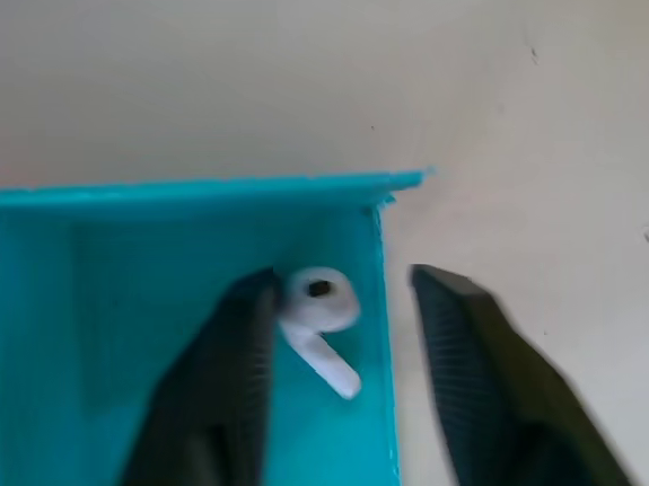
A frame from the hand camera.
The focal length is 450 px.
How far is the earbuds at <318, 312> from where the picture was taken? Approximately 94 mm.
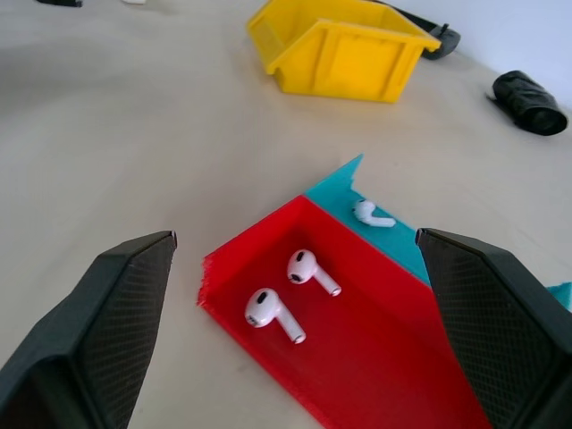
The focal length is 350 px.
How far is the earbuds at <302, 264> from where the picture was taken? Approximately 190 mm.
